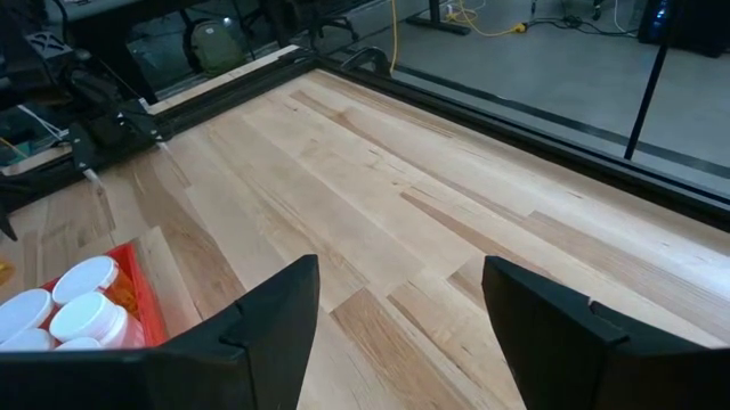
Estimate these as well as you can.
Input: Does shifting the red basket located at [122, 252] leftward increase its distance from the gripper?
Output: yep
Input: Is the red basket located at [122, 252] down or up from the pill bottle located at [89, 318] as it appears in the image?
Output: up
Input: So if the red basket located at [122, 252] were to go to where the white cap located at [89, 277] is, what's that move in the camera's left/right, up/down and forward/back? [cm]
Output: 0.1 left, 1.5 down, 3.8 back
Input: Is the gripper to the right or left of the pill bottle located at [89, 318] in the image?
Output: right
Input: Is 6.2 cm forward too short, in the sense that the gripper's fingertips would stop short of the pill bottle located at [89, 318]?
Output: yep
